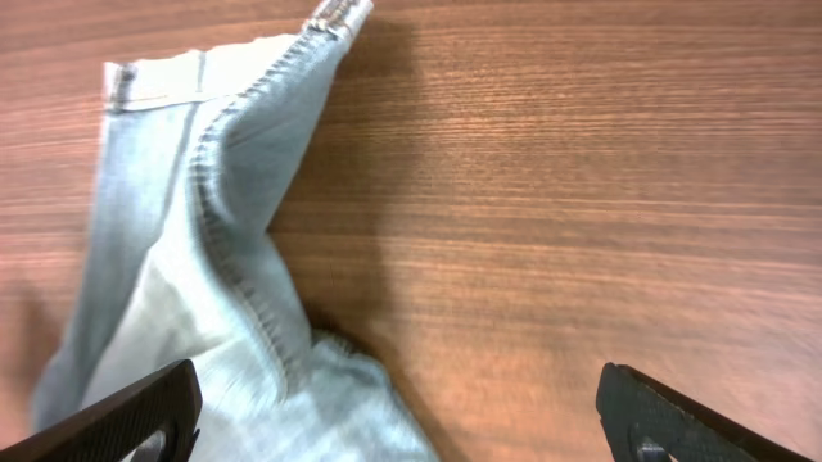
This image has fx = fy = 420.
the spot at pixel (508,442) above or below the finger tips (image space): below
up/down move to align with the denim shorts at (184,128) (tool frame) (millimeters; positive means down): -21
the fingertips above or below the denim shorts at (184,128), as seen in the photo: below
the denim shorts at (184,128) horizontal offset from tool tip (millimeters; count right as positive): -141
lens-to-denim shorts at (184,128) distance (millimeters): 260
